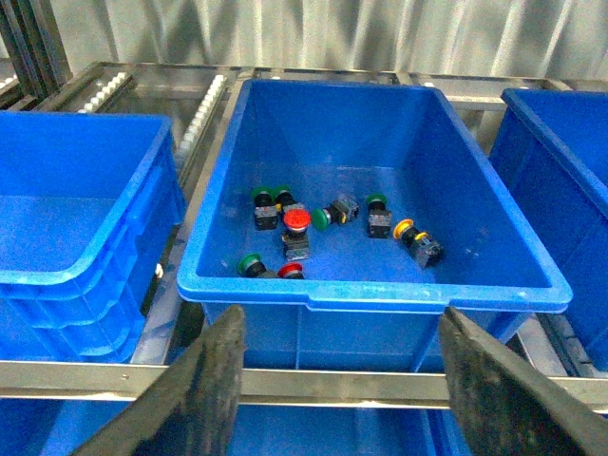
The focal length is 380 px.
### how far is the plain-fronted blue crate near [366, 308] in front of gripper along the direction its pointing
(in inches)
6.7 inches

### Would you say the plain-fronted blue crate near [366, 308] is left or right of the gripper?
Right

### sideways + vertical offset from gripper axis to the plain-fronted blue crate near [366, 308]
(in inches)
Right 1.8 inches, then down 5.8 inches

